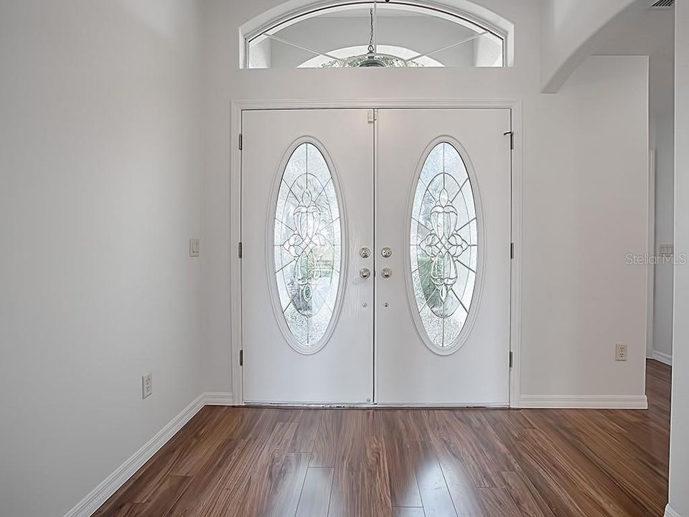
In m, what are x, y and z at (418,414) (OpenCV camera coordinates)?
(0.47, 0.99, 3.24)

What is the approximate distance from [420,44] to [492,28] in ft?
1.67

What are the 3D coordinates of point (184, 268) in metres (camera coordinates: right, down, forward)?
(-0.96, 0.06, 3.07)

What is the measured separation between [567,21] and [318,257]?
2.02 meters

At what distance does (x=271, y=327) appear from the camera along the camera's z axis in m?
3.40

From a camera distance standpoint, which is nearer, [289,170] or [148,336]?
[148,336]

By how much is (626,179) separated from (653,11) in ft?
3.52

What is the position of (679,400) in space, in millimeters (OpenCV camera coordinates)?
(1251, 530, 1914)

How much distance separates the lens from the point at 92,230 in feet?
6.70

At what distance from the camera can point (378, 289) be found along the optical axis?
11.1ft

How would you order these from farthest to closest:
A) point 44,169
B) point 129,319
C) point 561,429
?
point 561,429, point 129,319, point 44,169

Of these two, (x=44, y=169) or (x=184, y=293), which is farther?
(x=184, y=293)

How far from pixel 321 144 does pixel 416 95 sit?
70 centimetres

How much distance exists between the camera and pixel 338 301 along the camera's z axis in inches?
133

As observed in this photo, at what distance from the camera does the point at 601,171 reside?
3320mm

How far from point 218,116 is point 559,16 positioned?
7.21 feet

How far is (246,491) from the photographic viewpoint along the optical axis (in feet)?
7.23

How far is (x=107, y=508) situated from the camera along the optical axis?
6.79 ft

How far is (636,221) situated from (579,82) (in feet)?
3.18

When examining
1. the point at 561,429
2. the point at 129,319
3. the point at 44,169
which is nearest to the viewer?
the point at 44,169

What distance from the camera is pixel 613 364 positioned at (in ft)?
11.0

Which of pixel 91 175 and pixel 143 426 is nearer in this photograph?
pixel 91 175

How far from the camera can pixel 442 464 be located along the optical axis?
247cm
